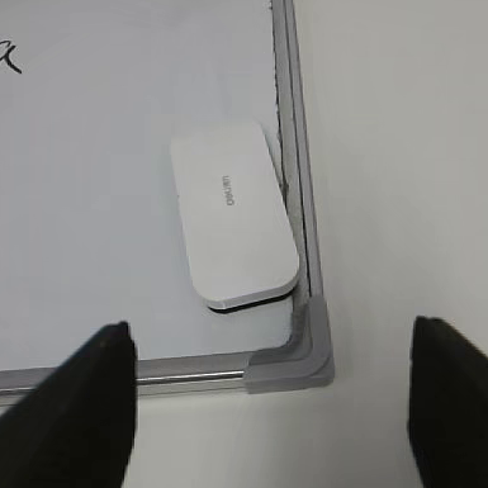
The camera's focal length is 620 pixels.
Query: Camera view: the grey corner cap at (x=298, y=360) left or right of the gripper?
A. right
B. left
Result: A. right
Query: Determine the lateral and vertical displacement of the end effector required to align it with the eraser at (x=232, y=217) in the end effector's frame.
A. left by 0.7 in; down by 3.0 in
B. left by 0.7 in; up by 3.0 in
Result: A. left by 0.7 in; down by 3.0 in
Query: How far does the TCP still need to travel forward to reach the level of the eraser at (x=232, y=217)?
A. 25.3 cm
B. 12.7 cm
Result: A. 25.3 cm
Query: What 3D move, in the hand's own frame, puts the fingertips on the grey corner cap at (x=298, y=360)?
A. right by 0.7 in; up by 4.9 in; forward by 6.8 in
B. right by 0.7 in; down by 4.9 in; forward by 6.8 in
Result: B. right by 0.7 in; down by 4.9 in; forward by 6.8 in
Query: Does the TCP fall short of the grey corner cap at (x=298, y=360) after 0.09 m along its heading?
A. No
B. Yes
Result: B. Yes
